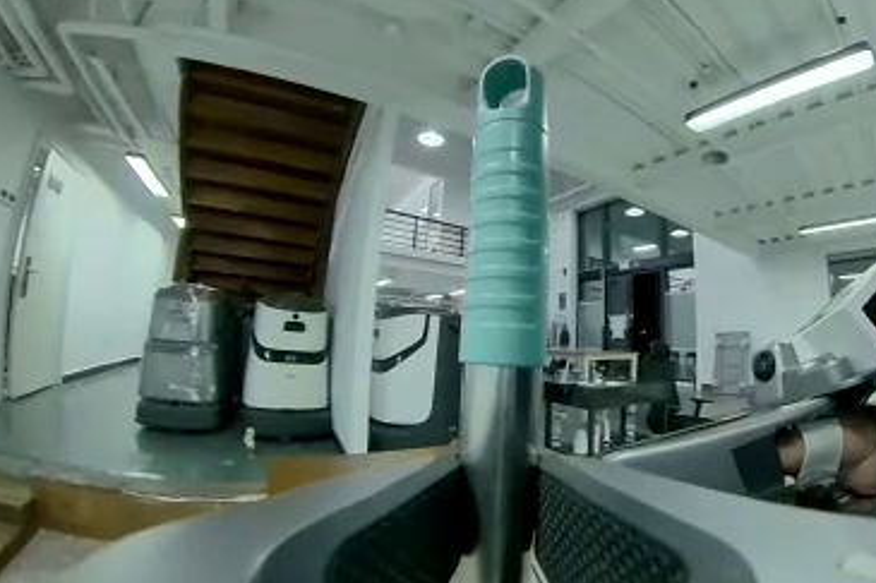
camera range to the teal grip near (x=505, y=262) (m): 0.1
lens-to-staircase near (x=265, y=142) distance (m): 2.3
